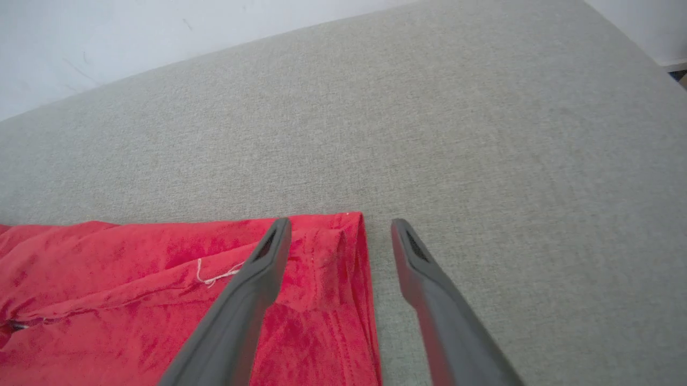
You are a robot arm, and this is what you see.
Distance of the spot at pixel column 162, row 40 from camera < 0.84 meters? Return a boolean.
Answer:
true
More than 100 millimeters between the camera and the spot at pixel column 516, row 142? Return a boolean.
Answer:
true
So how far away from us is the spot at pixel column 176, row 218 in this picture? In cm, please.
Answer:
That's 21.3 centimeters.
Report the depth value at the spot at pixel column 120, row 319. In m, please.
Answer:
Approximately 0.183 meters.
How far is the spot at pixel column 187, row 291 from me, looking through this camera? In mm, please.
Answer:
Close to 171 millimeters.
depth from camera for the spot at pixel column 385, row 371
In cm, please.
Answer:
Estimated at 15.4 centimeters.
